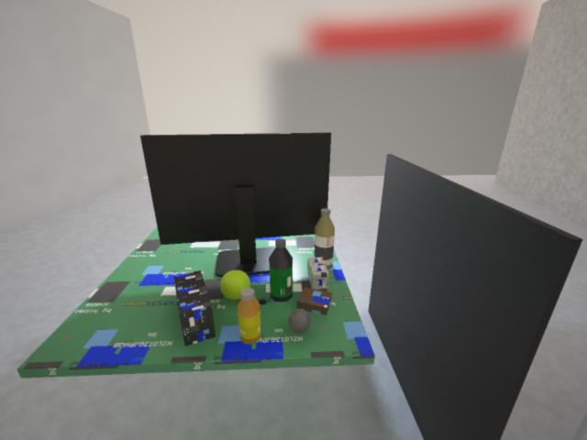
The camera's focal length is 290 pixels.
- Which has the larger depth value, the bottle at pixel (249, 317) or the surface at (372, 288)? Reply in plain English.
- The surface at (372, 288) is further.
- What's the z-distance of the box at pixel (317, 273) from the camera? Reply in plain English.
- About 33.6 in from the camera.
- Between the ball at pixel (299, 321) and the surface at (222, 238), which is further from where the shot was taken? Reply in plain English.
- I think the surface at (222, 238).
